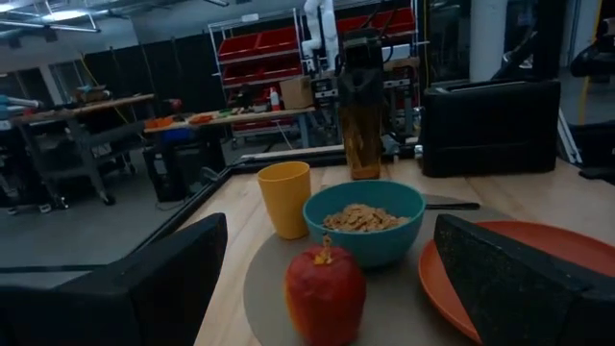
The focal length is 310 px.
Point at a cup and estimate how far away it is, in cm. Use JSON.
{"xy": [284, 198], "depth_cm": 43.9}
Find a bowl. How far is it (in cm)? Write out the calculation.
Pixel: (379, 248)
Endpoints: (307, 223), (421, 223)
Size in the image = 421 − 307 = 114 px
True size ≈ 12.7 cm
Distance = focal length × true size / size in the image = 310 × 12.7 / 114 = 34.5 cm
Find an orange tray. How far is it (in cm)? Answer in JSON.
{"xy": [562, 243], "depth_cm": 33.7}
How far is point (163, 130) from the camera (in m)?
3.11
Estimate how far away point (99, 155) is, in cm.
358.9
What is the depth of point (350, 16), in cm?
461.2
